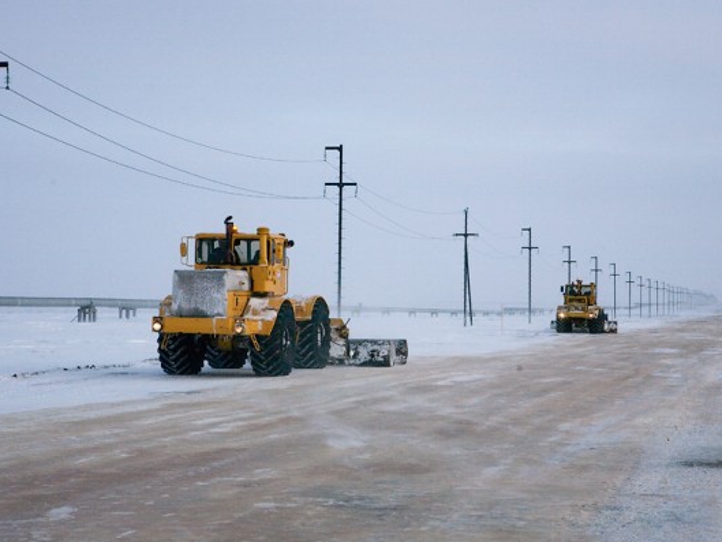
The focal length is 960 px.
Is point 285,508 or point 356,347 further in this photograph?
point 356,347

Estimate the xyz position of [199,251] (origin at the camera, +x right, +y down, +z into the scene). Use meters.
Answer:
(-3.91, -0.46, 23.47)

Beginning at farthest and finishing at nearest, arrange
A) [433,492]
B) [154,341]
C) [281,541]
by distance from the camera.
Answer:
[154,341] > [433,492] > [281,541]

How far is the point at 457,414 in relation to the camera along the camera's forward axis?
49.5ft

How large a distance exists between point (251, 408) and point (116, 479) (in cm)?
653

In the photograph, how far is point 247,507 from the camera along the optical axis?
8.24 meters

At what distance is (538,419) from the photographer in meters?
14.5

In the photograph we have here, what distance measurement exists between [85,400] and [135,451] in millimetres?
6307

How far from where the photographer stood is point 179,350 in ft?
76.5

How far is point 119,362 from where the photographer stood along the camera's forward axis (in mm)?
27288

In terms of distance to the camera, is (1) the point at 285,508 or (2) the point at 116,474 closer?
(1) the point at 285,508

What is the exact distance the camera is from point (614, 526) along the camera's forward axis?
7.51 meters

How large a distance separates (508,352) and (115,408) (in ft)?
66.8

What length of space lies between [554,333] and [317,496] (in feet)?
167

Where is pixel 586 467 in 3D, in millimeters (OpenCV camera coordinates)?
(2425, 2117, 10288)

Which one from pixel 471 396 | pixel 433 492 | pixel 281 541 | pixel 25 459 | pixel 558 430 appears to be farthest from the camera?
pixel 471 396

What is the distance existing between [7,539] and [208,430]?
6193 mm

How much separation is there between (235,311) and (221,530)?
1519cm

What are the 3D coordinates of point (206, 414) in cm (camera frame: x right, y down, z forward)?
(-245, 227, 1532)

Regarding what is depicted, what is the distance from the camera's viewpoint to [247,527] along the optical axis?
24.6ft

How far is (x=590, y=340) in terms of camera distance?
46231mm

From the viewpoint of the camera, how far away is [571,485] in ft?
30.5

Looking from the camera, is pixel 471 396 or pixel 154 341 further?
pixel 154 341
